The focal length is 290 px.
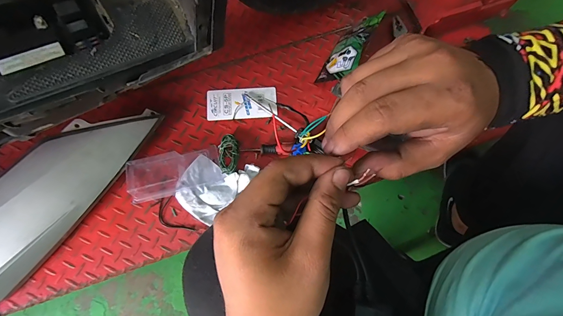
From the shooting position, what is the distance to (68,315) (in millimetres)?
653

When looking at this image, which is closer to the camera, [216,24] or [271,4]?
[216,24]

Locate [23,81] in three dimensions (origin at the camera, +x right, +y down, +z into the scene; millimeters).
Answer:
(-272, -81, 304)

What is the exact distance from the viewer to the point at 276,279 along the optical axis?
161 millimetres

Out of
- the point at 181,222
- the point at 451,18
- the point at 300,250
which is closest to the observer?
the point at 300,250

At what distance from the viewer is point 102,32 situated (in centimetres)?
38.6

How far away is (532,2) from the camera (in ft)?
2.972

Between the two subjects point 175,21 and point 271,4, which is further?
point 271,4

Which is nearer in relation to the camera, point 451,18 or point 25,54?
point 25,54

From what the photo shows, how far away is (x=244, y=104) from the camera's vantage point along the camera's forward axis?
24.16 inches

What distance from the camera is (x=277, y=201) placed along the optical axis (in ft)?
0.560

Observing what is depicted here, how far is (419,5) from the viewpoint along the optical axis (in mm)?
657

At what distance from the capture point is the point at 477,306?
0.256m

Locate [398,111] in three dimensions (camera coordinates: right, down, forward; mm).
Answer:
(67, -27, 166)

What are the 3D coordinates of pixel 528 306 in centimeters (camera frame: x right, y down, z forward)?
(16.9, 10.2, 19.7)

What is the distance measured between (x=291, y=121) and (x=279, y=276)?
0.467 m

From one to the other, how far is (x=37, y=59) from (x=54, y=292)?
1.399 feet

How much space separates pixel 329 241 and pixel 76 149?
538 millimetres

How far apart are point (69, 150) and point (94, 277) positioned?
236mm

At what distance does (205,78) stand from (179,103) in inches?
3.12

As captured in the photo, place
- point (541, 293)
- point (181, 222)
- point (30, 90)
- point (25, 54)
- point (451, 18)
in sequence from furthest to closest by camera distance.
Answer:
point (451, 18), point (181, 222), point (25, 54), point (30, 90), point (541, 293)

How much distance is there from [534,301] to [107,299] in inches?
30.34

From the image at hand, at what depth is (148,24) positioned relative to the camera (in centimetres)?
35.5
